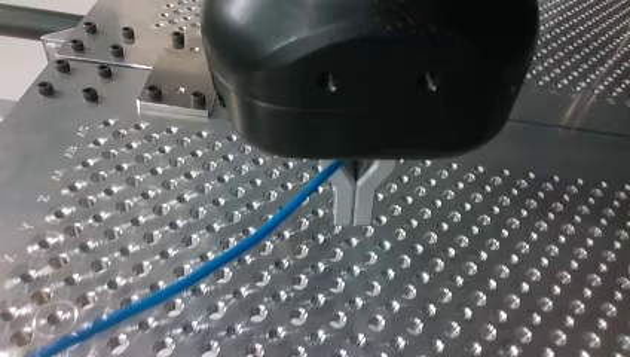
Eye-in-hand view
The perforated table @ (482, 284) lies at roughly 259 mm from the camera.
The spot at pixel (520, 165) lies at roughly 343 mm from the camera.
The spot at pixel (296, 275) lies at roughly 243 mm from the camera.
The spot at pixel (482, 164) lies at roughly 336 mm from the camera.
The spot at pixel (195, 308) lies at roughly 220 mm from the camera.
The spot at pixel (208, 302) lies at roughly 223 mm from the camera.
